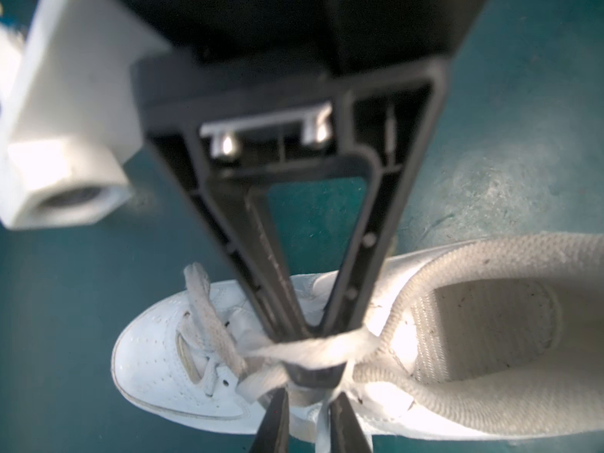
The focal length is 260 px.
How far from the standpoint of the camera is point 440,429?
85 mm

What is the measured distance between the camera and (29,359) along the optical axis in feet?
0.772

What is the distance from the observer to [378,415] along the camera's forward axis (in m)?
0.084

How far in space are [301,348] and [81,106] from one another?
9.0 centimetres

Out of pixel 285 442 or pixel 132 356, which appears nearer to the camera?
pixel 285 442

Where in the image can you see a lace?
(339, 346)

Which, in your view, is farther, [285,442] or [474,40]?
[474,40]

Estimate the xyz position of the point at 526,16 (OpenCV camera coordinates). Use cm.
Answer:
(16.3, -14.1, 19.8)

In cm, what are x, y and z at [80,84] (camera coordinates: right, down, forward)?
(-5.9, -3.5, 7.3)

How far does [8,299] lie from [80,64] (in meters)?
0.315

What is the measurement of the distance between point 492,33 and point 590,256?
0.614ft

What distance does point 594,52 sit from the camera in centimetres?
18.4

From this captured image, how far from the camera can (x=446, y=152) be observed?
0.629ft

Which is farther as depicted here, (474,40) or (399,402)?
(474,40)

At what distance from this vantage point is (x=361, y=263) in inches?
2.48

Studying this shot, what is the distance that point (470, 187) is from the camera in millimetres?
184

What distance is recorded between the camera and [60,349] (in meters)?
0.230

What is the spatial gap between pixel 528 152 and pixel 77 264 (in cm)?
38.0
